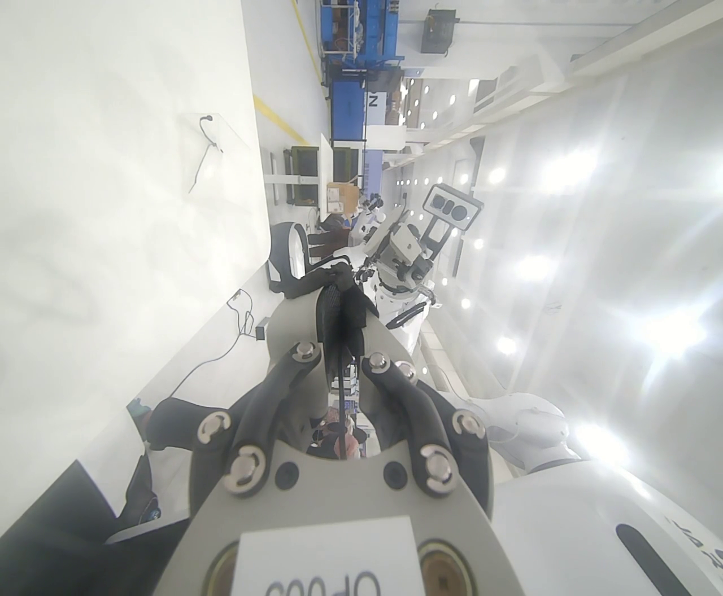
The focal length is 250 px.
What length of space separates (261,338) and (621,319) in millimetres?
4776

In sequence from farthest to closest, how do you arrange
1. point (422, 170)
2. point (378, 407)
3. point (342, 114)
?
point (422, 170), point (342, 114), point (378, 407)

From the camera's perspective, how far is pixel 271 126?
230.3 centimetres

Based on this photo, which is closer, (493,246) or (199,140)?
(199,140)

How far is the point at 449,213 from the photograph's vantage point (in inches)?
11.99

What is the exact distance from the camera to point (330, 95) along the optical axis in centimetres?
504.1

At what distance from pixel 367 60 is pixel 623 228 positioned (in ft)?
15.85

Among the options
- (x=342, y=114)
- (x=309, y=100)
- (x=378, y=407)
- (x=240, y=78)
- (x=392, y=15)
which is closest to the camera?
(x=378, y=407)

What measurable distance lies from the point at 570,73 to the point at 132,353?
635.1 centimetres

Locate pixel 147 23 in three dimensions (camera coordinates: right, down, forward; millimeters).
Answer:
(-182, -248, 229)

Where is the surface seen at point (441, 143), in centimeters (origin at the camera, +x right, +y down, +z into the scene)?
(231.7, -375.3, 619.1)

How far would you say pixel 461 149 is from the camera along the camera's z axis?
605.2cm

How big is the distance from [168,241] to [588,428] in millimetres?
5626

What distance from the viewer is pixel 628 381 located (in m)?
3.42

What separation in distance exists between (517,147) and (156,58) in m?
6.31

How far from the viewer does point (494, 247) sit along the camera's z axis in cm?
527.5

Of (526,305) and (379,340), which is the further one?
(526,305)

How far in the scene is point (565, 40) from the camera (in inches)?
158.67

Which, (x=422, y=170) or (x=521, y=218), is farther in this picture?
(x=422, y=170)

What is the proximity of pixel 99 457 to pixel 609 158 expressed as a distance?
19.573 ft

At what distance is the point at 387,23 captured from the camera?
4.16m

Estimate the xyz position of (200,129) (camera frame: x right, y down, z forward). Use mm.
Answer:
(-184, -208, 314)

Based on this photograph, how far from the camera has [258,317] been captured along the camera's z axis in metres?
2.20
